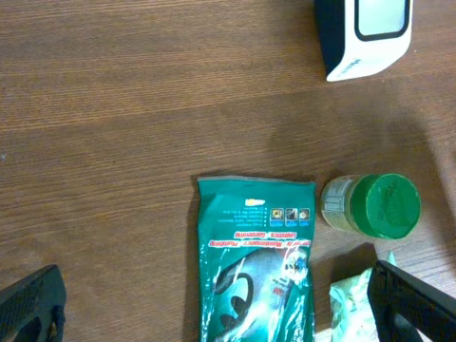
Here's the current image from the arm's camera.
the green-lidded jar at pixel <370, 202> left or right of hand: right
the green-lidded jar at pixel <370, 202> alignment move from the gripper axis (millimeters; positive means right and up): [149, -88]
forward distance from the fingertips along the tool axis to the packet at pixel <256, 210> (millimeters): 216
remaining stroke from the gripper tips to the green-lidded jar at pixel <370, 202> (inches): 7
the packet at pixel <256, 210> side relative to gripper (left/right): right
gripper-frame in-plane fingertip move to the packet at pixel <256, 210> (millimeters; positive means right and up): [42, -116]
